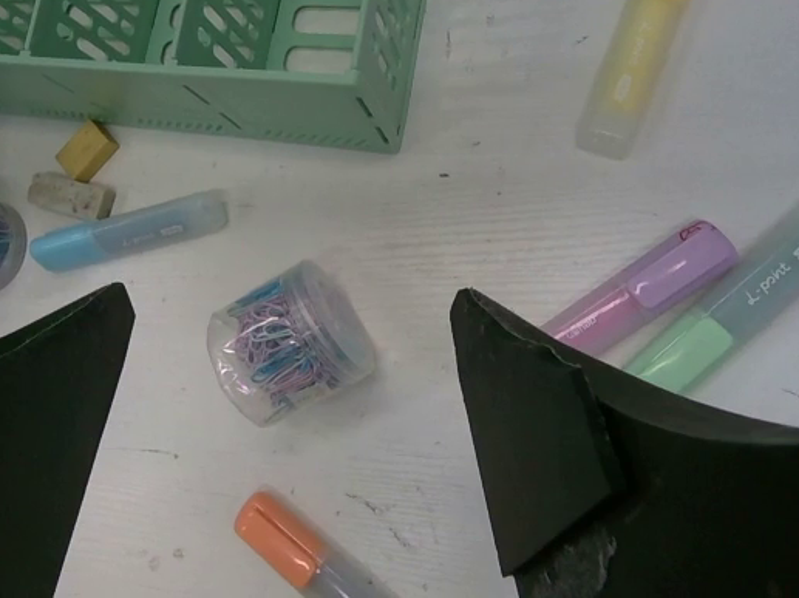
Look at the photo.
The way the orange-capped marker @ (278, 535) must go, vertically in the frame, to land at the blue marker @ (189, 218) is up.
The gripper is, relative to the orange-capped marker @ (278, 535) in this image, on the right.
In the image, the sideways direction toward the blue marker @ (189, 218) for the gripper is left.
